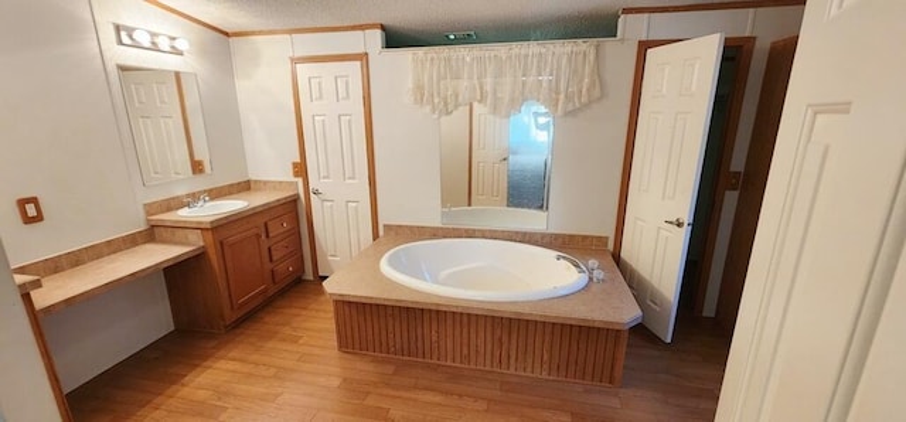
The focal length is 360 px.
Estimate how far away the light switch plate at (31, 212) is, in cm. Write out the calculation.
Opposite edges: (26, 196), (34, 223)
Real size ~ 14.5 cm
Apparent size = sqrt((34 - 26)**2 + (223 - 196)**2) = 28 px
Distance from the camera = focal length * real size / apparent size = 360 * 14.5 / 28 = 186.4 cm
